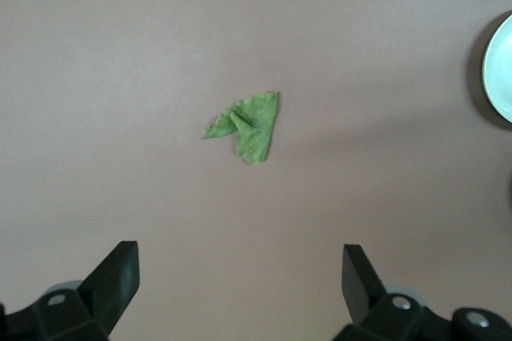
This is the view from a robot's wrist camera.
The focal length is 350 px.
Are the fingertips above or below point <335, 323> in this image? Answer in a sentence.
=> In the image, the fingertips are above point <335, 323>.
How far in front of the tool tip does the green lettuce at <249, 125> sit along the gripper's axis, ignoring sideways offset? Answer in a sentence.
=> Along where the gripper points, the separation between its tips and the green lettuce at <249, 125> is 38.2 centimeters.
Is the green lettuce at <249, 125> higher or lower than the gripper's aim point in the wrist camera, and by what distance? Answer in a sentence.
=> In the wrist view, the vertical jog that puts the tool tip in line with the green lettuce at <249, 125> is 3.7 centimeters up.
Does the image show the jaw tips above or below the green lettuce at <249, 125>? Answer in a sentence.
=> The jaw tips appear below the green lettuce at <249, 125> in the image.
